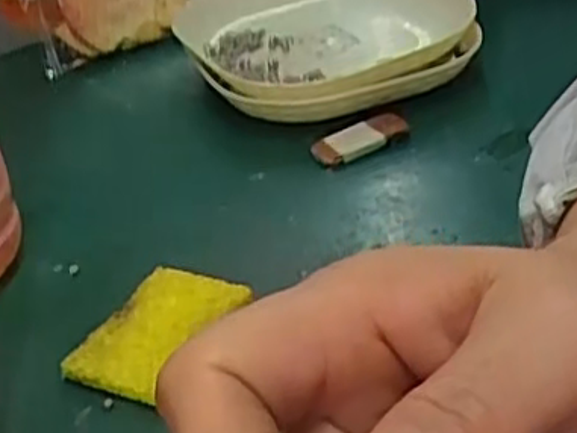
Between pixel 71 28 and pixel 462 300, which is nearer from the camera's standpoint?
pixel 462 300

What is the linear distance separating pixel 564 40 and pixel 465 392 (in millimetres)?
497

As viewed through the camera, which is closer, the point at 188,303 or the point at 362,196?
the point at 188,303

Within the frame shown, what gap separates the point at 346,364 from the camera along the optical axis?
165 millimetres

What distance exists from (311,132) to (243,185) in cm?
4.3

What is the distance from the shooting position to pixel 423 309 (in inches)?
6.59

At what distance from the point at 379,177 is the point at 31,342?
0.504ft

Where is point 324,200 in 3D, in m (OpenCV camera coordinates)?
(0.015, -0.007, 0.368)

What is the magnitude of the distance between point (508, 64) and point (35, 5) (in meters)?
0.294

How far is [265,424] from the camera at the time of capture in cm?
15.4

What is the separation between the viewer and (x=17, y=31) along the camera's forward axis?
54.5 centimetres

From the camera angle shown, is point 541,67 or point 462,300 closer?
point 462,300

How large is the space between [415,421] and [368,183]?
23.3 centimetres

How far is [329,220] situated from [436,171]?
55mm

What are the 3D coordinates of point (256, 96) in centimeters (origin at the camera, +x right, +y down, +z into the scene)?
(-1.4, -5.5, 40.4)

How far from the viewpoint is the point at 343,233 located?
0.347m

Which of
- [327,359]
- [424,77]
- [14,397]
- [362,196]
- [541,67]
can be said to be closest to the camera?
[327,359]

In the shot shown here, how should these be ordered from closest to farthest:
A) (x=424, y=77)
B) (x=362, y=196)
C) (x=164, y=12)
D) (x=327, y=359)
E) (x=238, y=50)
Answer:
1. (x=327, y=359)
2. (x=362, y=196)
3. (x=424, y=77)
4. (x=238, y=50)
5. (x=164, y=12)

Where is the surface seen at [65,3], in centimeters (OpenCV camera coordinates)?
(-12.6, -12.0, 50.5)

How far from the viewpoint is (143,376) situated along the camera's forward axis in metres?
0.280

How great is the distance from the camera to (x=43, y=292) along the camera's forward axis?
0.337m

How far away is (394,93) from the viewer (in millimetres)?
416

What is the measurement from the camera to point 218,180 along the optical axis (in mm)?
391
